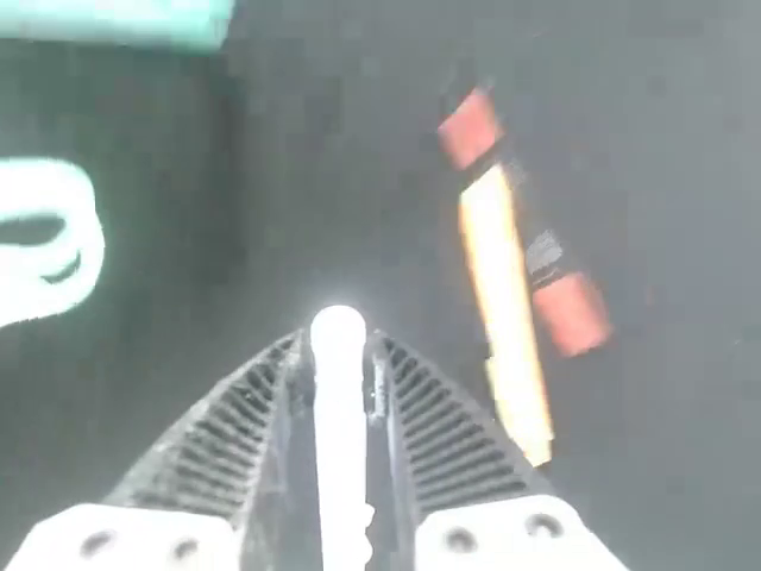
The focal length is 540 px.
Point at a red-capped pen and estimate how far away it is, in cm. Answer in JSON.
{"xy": [559, 309], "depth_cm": 30.4}
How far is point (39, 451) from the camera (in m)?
0.22
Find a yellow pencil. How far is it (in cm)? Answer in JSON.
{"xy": [505, 345], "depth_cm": 29.0}
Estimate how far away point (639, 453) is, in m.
0.30
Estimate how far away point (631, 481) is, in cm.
30.0
